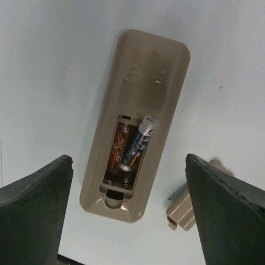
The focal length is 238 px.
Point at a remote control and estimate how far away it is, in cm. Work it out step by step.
Pixel: (137, 116)
Opposite edges: (109, 217), (157, 36)
Apparent span = √((157 - 109)² + (217 - 36)²) = 187 px
Physical span ≈ 13.0 cm
Distance = focal length × physical span / apparent span = 238 × 13.0 / 187 = 16.5 cm
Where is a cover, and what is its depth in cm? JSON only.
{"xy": [182, 210], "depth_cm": 18.1}
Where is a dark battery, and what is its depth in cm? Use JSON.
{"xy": [138, 142], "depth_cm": 15.6}
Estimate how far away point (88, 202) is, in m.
0.174
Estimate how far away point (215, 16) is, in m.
0.163
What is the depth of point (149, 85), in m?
0.154
